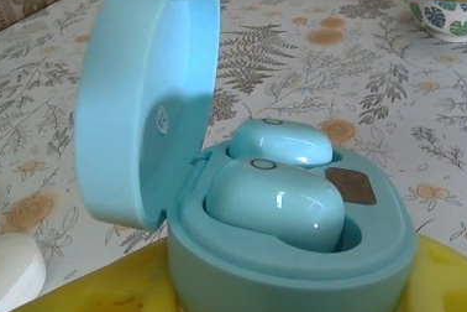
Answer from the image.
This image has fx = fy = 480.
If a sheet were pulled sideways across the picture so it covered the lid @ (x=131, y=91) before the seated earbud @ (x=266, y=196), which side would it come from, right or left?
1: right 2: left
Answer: 2
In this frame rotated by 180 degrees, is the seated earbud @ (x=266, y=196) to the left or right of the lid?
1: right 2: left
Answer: 2
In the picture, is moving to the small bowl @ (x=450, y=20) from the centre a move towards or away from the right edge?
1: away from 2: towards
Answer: 2
